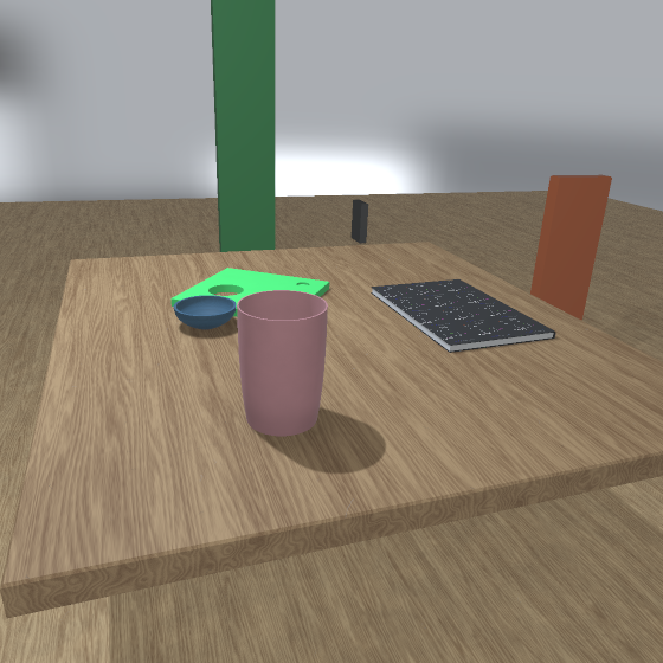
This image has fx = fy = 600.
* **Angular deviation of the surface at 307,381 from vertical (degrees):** 3
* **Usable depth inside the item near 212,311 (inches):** 1.0
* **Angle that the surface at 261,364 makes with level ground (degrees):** 89
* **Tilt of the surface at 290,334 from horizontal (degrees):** 90
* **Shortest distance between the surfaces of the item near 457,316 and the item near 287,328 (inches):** 8.8
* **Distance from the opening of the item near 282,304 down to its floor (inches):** 4.6
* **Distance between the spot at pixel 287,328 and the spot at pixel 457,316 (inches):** 15.7
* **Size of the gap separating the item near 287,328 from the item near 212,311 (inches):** 7.2
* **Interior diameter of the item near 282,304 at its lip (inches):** 3.2
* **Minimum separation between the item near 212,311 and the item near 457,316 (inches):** 9.3
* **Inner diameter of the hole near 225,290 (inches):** 2.1
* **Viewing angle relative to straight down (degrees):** 68
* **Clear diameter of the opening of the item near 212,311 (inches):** 3.0
